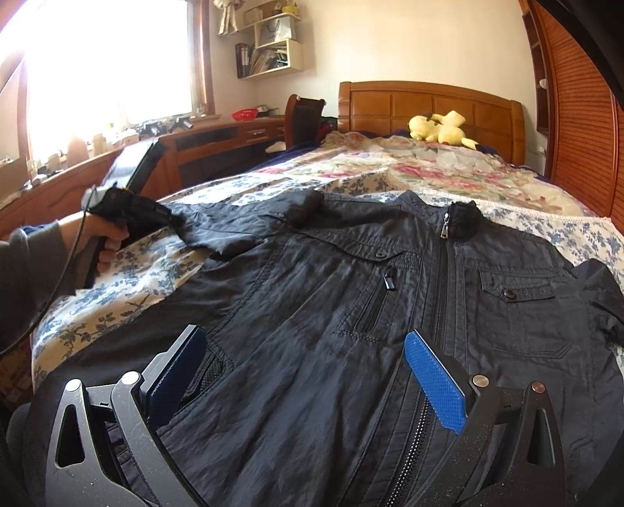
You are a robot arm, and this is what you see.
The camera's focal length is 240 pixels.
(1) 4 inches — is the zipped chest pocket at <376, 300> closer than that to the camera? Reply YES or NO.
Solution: NO
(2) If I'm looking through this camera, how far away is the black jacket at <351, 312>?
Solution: 8.3 inches
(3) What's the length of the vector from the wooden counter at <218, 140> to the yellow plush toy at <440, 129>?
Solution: 54.9 inches
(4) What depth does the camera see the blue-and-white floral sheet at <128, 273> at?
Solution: 11.6 inches
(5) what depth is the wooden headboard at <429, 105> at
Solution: 50.0 inches
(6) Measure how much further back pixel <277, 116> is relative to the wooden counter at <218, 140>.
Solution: 22.9 inches
